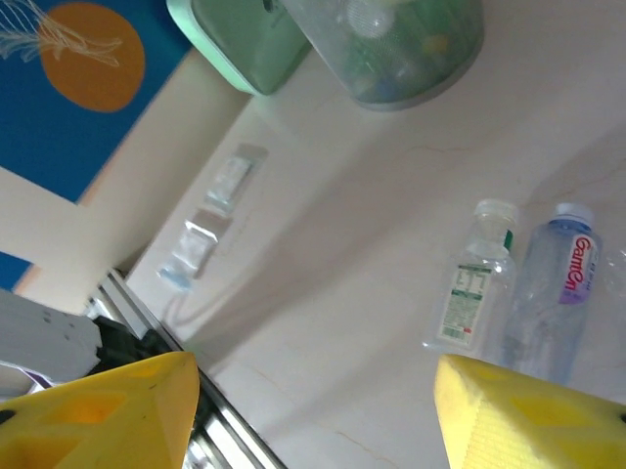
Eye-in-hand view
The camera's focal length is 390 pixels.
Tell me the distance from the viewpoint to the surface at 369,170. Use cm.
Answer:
53.2 centimetres
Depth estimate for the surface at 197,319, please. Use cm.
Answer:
57.9 centimetres
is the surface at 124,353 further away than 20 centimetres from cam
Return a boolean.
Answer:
true
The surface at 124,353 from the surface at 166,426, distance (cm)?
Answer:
44.8 centimetres
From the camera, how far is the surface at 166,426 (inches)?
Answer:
3.0 inches
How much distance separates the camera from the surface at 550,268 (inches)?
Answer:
12.6 inches
